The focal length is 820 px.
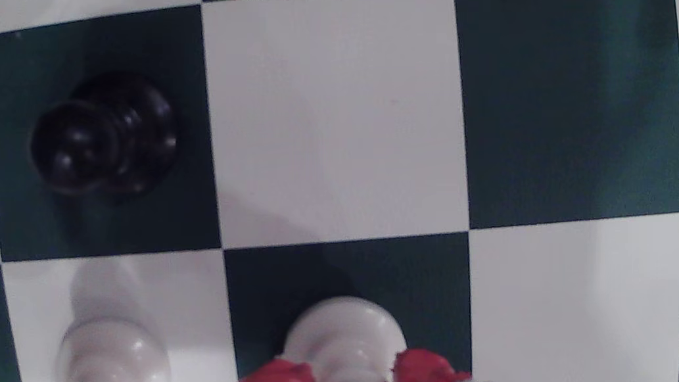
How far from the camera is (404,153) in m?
0.12

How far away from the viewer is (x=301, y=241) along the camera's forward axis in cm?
12.1

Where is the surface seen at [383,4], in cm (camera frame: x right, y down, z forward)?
(0.6, -2.7, 11.6)

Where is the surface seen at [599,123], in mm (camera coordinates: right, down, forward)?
(40, -11, 119)

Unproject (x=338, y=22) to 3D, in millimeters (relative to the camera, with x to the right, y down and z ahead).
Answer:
(0, -25, 116)

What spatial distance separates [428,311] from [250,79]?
0.144 feet

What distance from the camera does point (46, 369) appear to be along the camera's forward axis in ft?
0.41

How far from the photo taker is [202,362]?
123 mm

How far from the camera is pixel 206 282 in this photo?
0.399 feet

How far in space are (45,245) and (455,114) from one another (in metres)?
0.07

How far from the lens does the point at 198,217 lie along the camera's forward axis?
0.12m

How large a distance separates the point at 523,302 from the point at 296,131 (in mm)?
44

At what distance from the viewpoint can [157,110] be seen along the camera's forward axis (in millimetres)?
111

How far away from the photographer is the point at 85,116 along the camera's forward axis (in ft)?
0.30

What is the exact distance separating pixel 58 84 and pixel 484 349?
0.08 metres

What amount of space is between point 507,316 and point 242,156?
1.86 inches

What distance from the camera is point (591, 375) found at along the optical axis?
125mm

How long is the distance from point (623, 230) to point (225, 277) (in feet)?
0.20
